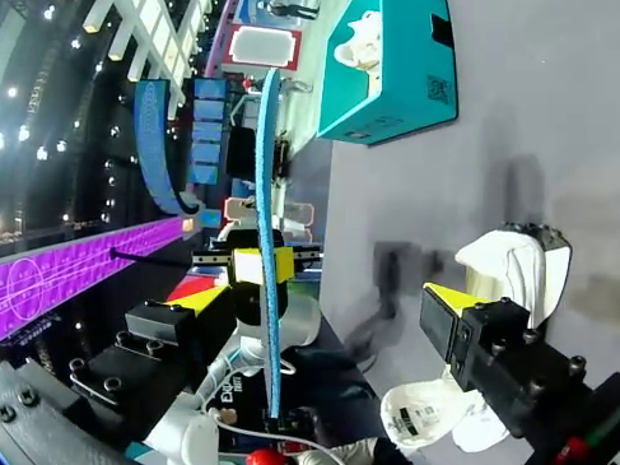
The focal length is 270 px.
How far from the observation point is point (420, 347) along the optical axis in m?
0.427

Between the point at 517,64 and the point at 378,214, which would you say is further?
the point at 378,214

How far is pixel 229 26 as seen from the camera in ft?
19.027

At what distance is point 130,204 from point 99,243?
4.997 ft

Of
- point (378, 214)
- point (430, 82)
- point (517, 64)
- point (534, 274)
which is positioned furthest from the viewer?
point (378, 214)

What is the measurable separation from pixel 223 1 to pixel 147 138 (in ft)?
15.122

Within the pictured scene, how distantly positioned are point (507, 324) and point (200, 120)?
25.936ft

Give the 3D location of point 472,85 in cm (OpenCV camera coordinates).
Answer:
(23.9, -20.8, 29.9)

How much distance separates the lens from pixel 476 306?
7.5cm

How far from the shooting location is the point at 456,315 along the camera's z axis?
0.261ft

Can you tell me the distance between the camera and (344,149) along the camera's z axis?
875 mm

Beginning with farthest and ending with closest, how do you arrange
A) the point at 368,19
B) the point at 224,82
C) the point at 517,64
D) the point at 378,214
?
the point at 224,82 → the point at 378,214 → the point at 368,19 → the point at 517,64

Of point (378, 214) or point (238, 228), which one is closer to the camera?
point (238, 228)

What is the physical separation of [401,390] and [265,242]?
0.653 feet

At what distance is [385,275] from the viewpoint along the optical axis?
1.897ft

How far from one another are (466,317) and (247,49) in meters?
7.972

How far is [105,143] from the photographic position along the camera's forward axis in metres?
5.167

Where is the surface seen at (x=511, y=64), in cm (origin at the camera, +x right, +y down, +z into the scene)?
(25.7, -20.4, 22.1)

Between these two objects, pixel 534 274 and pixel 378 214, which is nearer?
pixel 534 274

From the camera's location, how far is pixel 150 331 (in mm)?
69

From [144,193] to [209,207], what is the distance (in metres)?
2.101

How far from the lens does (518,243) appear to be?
0.182 m

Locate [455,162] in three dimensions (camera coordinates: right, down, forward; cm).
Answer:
(22.2, -10.2, 36.0)
